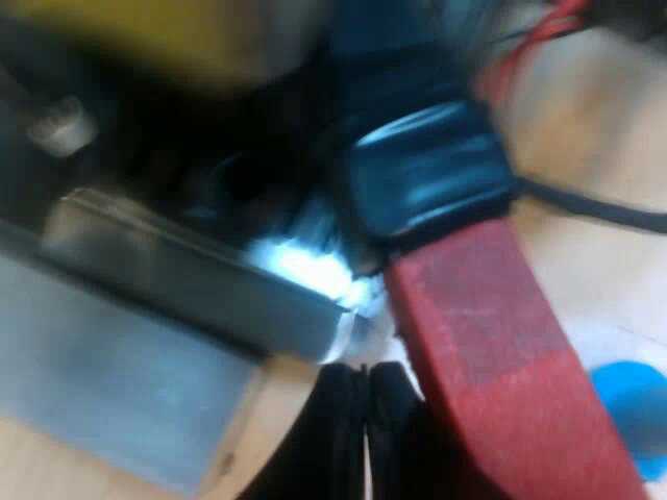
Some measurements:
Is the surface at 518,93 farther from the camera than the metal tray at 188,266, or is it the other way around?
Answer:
It's the surface at 518,93.
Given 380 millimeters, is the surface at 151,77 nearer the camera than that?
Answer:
Yes
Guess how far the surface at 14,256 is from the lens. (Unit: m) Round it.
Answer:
It's about 0.24 meters away.
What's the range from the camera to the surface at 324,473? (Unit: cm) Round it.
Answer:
Roughly 8 centimeters from the viewpoint.
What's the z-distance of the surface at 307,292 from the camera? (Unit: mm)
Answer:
About 229 millimeters.
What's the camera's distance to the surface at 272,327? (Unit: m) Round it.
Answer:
It's roughly 0.23 meters from the lens.
